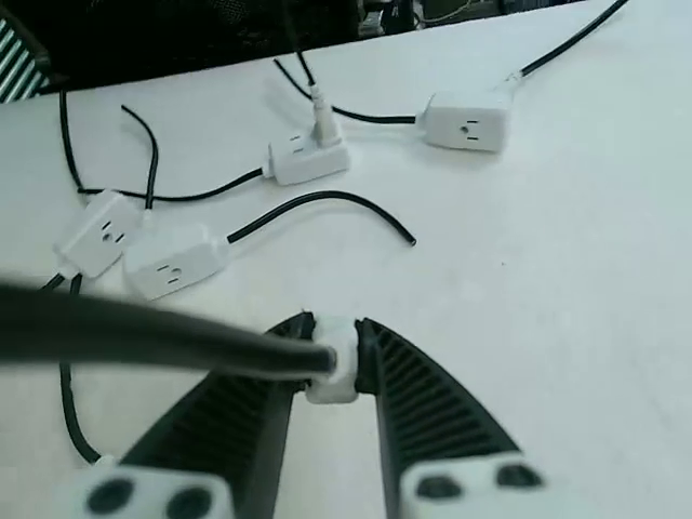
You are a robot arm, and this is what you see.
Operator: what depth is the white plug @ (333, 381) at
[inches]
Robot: 4.6
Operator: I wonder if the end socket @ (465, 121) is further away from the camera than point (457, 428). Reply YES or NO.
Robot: YES
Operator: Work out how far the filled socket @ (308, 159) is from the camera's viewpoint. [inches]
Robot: 11.2
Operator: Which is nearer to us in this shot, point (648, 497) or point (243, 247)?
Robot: point (648, 497)
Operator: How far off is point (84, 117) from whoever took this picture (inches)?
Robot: 14.9
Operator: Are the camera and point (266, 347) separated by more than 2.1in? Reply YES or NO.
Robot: YES
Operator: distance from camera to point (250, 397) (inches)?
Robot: 3.9
